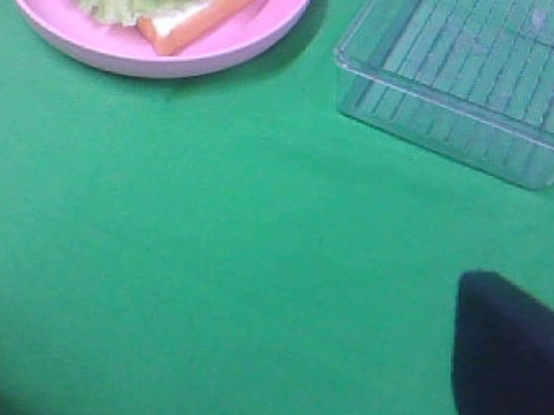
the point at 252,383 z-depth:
37.3 cm
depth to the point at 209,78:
48.0 cm
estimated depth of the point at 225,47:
49.0 cm
